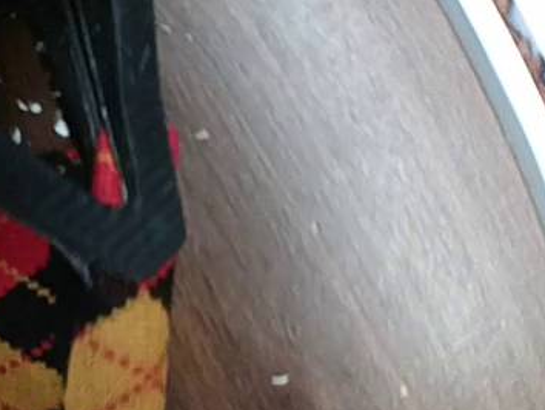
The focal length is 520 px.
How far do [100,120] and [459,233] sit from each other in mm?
93

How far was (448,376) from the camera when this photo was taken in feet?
0.434

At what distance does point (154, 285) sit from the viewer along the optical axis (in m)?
0.107

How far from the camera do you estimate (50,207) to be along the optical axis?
0.083m

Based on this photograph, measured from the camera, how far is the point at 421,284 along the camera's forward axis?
0.131 m

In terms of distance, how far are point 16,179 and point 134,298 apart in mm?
37

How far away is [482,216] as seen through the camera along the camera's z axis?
13.2cm

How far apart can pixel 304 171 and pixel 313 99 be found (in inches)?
0.73

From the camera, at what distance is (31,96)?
12.3 cm

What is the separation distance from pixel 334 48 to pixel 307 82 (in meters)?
0.012

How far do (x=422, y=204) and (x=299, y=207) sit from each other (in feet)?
0.106

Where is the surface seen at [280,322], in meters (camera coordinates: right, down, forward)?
(0.002, 0.030, 0.129)

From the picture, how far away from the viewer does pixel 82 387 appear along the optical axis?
0.099 metres

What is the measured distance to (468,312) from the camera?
133mm

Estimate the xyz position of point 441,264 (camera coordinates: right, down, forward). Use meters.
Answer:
(0.045, 0.015, 0.132)

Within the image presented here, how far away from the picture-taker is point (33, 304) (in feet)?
0.390

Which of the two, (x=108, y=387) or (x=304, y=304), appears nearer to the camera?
(x=108, y=387)

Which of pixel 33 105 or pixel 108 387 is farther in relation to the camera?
pixel 33 105

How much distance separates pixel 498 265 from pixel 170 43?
4.13 inches

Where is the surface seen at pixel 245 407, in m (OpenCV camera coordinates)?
(-0.006, 0.053, 0.128)
